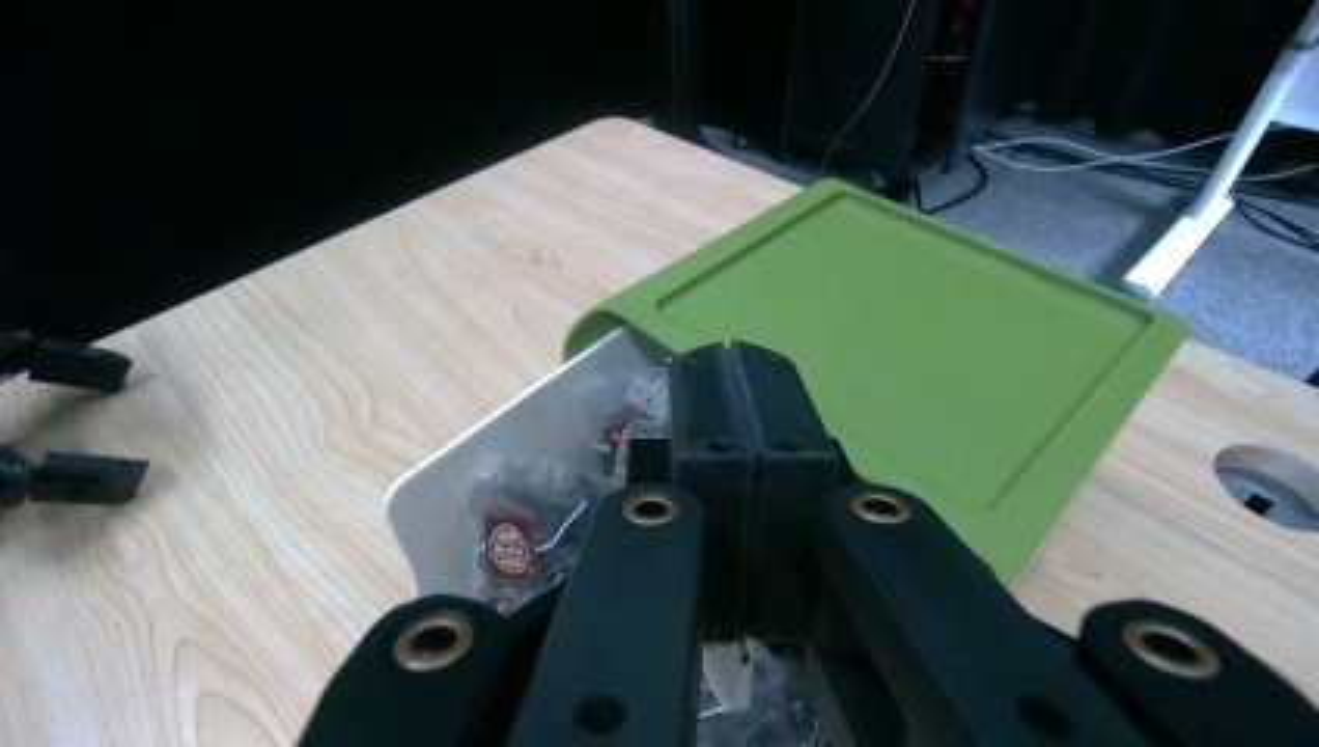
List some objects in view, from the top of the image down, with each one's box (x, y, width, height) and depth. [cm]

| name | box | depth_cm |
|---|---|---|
| green plastic lid | [566, 181, 619, 401] | 19.4 |
| white plastic bin | [386, 327, 283, 271] | 22.3 |
| clear plastic bag | [470, 461, 140, 152] | 19.9 |

